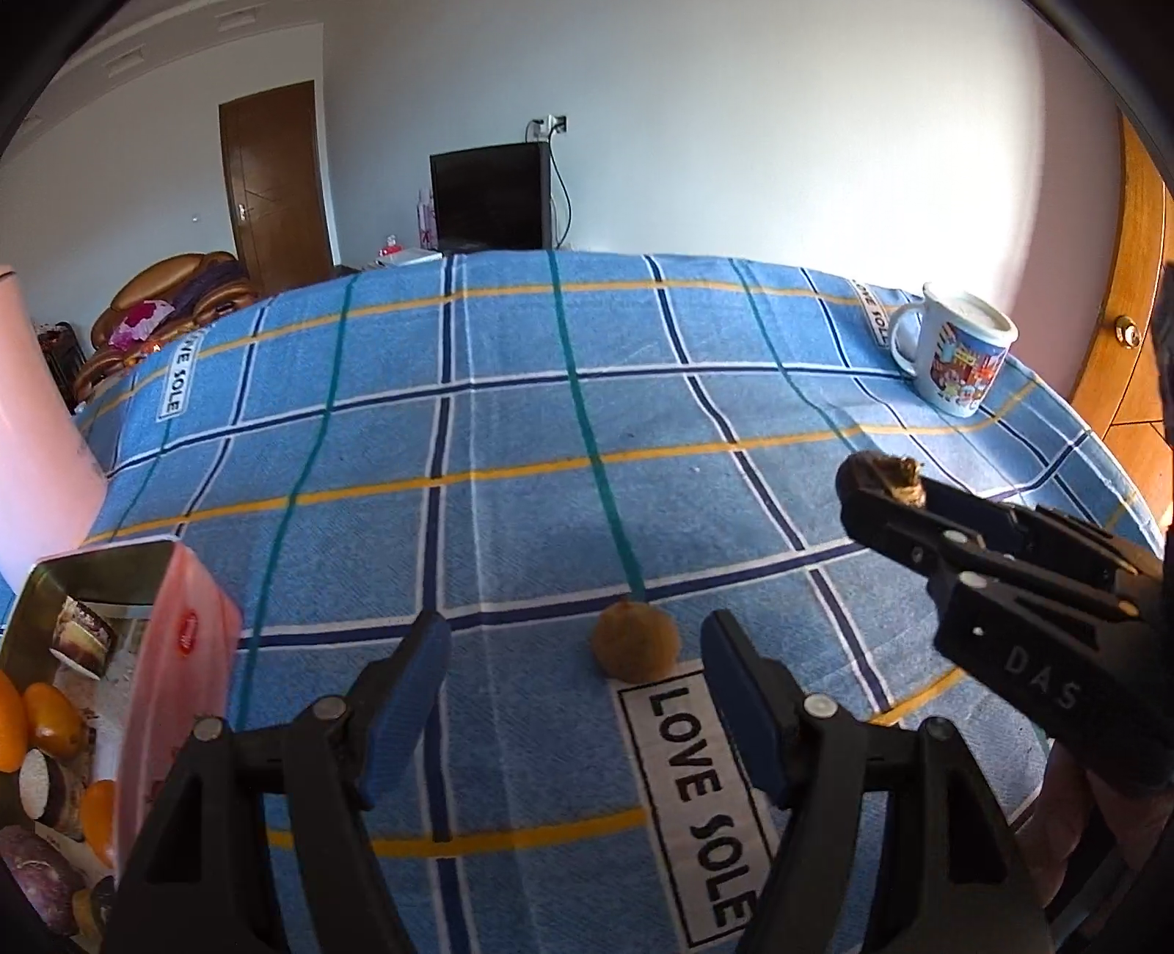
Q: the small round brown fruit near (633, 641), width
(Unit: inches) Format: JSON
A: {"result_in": 1.1}
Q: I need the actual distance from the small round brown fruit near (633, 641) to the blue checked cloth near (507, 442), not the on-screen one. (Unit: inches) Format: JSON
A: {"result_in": 5.3}
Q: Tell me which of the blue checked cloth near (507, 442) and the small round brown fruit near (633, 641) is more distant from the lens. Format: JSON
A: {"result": "blue checked cloth"}
